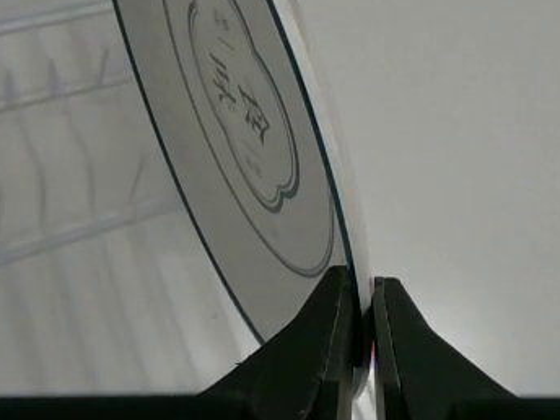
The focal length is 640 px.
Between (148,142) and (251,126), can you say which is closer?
(251,126)

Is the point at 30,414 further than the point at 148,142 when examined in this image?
No

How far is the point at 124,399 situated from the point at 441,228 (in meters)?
0.491

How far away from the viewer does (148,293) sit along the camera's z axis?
18.50 inches

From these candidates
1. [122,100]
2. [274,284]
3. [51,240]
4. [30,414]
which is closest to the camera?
[30,414]

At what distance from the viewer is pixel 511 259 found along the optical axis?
1.656ft

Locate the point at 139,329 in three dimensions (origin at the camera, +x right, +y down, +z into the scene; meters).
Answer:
(-0.096, 0.083, 0.462)

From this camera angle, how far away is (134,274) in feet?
1.553

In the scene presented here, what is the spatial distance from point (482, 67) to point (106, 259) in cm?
35.5

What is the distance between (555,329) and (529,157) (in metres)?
0.150

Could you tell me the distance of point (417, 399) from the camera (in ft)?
0.251

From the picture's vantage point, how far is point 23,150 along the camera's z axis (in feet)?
1.617

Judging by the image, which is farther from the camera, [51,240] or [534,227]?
[534,227]

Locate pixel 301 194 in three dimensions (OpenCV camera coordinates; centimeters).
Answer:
(0.6, -0.4, 17.6)

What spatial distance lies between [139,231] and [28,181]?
0.283 feet

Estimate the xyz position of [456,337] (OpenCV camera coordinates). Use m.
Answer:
(0.135, 0.098, 0.480)

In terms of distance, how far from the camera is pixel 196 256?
480 mm

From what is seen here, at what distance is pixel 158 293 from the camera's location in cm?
47.0

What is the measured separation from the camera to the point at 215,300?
0.473 m

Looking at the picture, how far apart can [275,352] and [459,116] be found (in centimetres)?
48.1

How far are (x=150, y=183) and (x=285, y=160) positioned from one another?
1.090 ft

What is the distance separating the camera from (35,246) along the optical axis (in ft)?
1.546

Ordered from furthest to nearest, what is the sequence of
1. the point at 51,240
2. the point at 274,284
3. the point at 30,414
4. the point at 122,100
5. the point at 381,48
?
the point at 381,48, the point at 122,100, the point at 51,240, the point at 274,284, the point at 30,414
